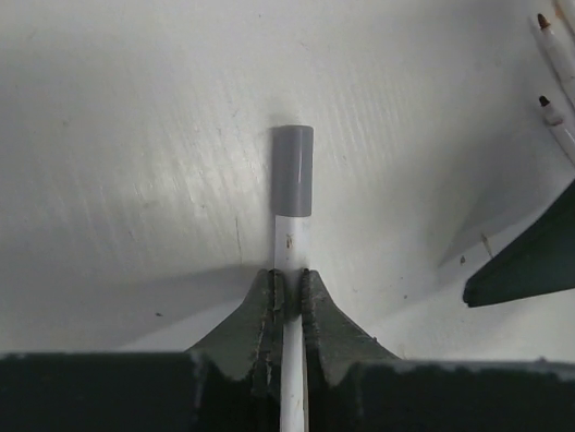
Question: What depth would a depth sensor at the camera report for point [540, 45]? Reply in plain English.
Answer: From where the picture was taken, point [540, 45] is about 20.2 cm away.

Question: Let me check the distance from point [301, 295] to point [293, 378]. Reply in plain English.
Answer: The segment joining point [301, 295] and point [293, 378] has a length of 3.1 cm.

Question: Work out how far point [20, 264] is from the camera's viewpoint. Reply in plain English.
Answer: The depth of point [20, 264] is 12.1 cm.

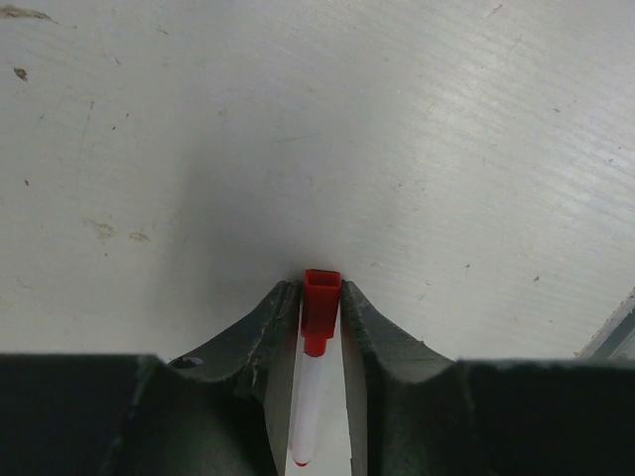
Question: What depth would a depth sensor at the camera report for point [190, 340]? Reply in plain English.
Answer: From where the picture was taken, point [190, 340] is about 16.2 cm away.

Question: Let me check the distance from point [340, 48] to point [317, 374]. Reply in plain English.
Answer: The segment joining point [340, 48] and point [317, 374] has a length of 12.3 cm.

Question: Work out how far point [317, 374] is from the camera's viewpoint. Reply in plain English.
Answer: The depth of point [317, 374] is 16.3 cm.

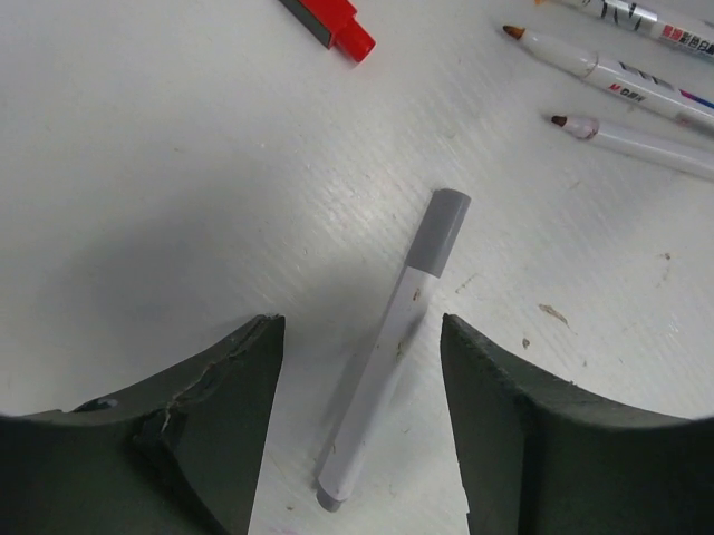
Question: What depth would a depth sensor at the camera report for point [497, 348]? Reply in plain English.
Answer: From where the picture was taken, point [497, 348] is about 11.0 cm away.

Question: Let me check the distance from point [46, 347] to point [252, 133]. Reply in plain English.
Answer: The segment joining point [46, 347] and point [252, 133] has a length of 9.6 cm.

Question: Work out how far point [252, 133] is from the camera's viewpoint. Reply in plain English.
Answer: The depth of point [252, 133] is 14.4 cm.

